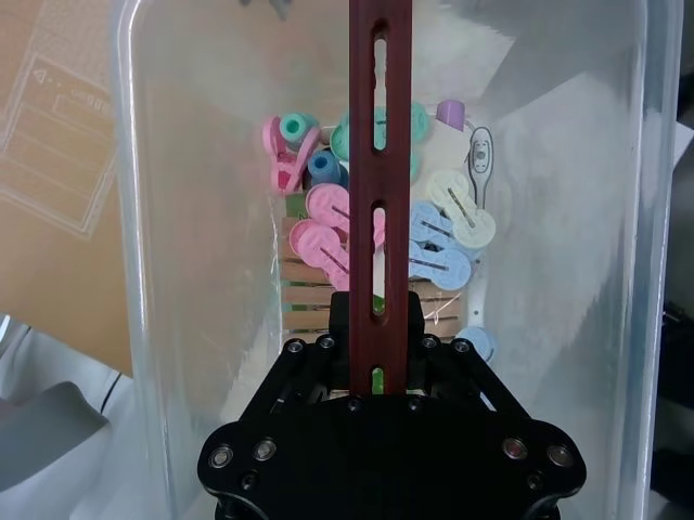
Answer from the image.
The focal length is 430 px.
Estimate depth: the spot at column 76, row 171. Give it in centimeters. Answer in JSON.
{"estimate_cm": 49.4}

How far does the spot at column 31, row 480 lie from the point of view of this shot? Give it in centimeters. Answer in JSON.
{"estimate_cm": 46.3}

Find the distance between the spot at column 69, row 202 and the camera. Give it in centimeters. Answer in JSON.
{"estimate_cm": 50.0}

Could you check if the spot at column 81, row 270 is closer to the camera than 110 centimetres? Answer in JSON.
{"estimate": true}

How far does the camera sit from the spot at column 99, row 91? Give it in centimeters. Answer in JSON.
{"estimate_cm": 47.8}

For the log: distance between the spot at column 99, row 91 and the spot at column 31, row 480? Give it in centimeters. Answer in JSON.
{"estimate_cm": 43.9}

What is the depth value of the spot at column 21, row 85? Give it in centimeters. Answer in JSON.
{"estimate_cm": 48.2}

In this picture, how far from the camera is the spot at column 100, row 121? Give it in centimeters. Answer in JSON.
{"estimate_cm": 48.4}

